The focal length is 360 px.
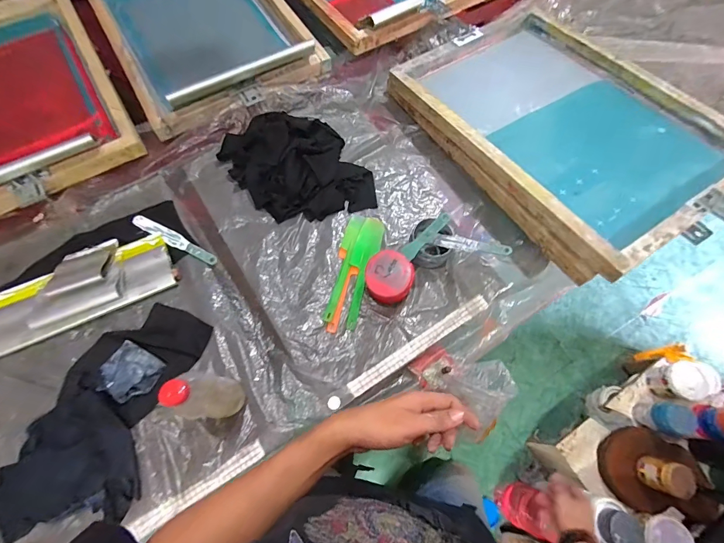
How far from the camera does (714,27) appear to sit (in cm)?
105.1

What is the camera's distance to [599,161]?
76.9 cm

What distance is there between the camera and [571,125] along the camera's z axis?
823 mm

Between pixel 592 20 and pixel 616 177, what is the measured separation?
66.9 cm

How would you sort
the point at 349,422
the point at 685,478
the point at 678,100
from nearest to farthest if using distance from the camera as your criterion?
the point at 349,422 < the point at 678,100 < the point at 685,478

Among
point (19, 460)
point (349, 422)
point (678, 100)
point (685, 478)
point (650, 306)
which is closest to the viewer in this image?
point (349, 422)

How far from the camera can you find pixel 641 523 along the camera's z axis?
1.065 metres

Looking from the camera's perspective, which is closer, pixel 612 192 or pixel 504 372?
pixel 612 192

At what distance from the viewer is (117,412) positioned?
64.5 centimetres

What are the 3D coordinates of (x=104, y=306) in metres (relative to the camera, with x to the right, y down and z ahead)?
(-0.499, 0.067, 0.692)

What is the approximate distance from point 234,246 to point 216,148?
0.255 m

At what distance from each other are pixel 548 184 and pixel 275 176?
1.908ft

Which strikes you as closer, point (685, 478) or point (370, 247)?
point (370, 247)

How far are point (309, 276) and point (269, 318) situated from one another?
0.116m

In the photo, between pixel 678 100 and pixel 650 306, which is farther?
pixel 650 306

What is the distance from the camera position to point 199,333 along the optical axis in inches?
27.50

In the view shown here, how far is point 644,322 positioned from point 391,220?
1586 mm

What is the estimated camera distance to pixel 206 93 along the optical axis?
0.829m

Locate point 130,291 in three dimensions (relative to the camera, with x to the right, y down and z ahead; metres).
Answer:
(-0.459, 0.040, 0.709)

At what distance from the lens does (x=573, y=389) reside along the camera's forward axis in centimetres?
153.8

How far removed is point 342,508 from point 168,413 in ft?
1.447

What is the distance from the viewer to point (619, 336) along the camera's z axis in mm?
1638

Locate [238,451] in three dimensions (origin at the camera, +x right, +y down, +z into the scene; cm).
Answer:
(-21.5, 31.3, 62.3)
